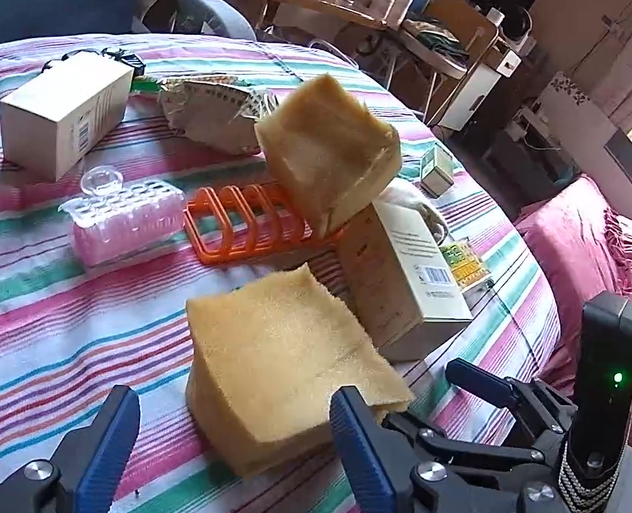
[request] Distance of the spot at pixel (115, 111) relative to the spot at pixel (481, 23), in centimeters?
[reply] 207.0 cm.
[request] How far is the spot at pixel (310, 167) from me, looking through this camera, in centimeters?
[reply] 24.2 cm.
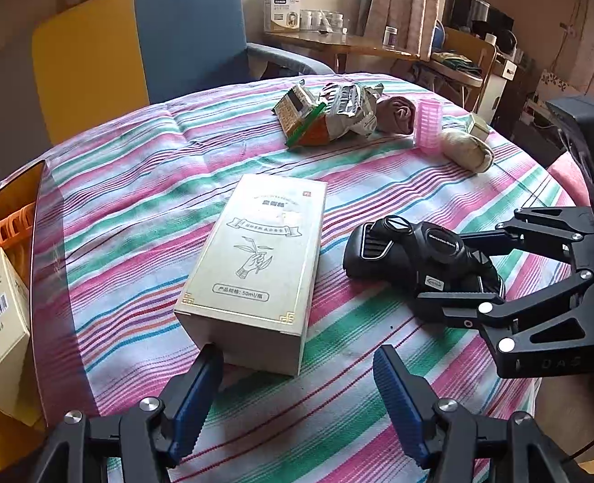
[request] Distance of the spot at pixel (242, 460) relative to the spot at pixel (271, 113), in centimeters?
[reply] 37.9 cm.
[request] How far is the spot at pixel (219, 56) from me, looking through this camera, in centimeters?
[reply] 80.2 cm.
